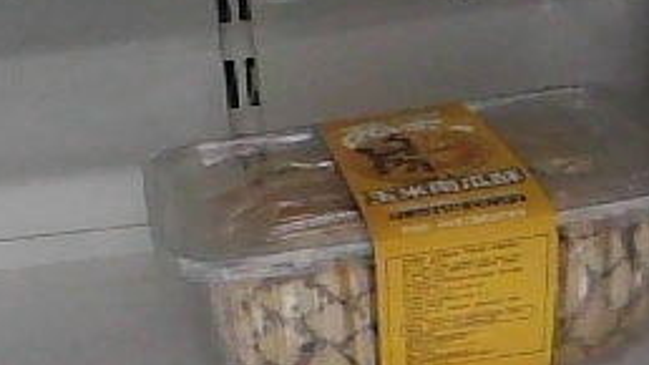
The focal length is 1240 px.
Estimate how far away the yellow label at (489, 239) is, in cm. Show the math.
Real size ≈ 7.3 cm
Edge pixels: (375, 265), (555, 225)
Apparent size = √((555 - 375)² + (265 - 225)²) = 184 px
Depth = focal length · real size / apparent size = 1240 · 7.3 / 184 = 49.2 cm
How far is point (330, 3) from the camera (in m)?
0.668
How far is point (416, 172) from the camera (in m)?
0.533
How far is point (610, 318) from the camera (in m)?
0.531
